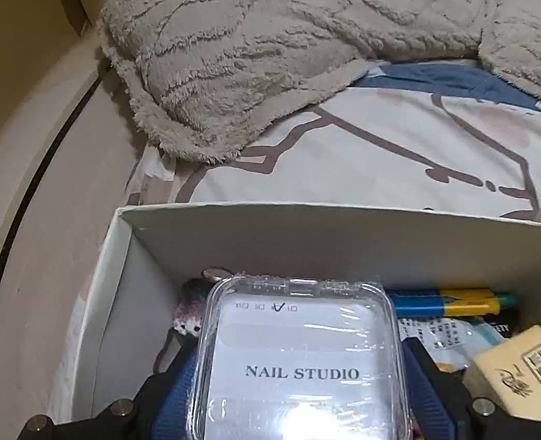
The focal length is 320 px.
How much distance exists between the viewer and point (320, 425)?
3.48 inches

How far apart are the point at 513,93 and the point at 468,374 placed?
1.279 feet

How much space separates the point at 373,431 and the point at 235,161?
0.249 metres

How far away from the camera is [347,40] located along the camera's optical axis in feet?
1.098

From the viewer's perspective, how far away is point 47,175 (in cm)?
35.4

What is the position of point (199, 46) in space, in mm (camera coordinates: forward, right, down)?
(278, -73, -173)

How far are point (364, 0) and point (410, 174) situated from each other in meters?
0.263

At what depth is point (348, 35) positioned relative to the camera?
1.087 feet

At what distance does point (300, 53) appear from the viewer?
304 mm

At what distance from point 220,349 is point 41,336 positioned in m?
0.237

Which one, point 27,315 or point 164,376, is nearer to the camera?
point 164,376

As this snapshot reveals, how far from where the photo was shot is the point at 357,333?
0.112 metres

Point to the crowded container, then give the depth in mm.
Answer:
(370, 237), 139 mm

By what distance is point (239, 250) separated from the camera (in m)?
0.159

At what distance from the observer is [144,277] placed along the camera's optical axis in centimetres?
15.5

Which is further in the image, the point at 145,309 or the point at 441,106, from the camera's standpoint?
the point at 441,106

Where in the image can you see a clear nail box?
(297, 372)

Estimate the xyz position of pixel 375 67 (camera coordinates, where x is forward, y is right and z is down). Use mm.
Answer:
(371, 131, -205)

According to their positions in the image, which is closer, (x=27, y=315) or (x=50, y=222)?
(x=27, y=315)
